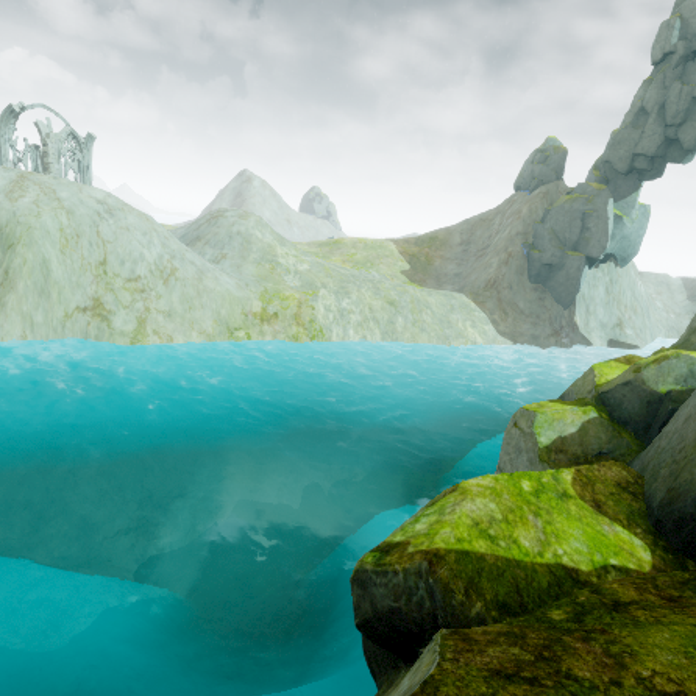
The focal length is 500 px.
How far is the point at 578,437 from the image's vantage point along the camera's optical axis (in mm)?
12840

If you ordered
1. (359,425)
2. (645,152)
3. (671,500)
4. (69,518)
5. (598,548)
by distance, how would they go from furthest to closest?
(645,152) > (359,425) > (69,518) > (671,500) > (598,548)

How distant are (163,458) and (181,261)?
13926mm

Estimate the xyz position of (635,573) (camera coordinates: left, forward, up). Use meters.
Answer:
(-4.31, 7.25, -3.40)

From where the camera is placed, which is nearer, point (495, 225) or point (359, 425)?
point (359, 425)

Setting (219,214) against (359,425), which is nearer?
(359,425)

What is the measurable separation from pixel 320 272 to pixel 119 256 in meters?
16.1

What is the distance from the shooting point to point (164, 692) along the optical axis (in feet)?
34.8

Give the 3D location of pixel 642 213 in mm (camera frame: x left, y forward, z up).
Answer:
(-29587, 53005, 13246)

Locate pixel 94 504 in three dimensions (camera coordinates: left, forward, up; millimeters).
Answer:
(11937, 22485, -7422)

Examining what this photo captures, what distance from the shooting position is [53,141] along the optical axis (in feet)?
170

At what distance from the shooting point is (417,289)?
45.0 metres

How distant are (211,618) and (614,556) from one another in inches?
515

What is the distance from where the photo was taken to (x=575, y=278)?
4885 centimetres

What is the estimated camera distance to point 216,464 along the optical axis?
26.7 metres

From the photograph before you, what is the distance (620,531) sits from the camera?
8.05 meters

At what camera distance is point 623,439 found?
41.6 ft

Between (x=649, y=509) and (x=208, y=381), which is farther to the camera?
(x=208, y=381)

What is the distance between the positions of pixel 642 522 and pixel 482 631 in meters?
4.83

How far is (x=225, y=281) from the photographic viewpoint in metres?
35.3

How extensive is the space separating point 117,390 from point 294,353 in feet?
38.7

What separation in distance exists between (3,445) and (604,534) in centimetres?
2520

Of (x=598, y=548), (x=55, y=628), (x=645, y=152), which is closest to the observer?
(x=598, y=548)
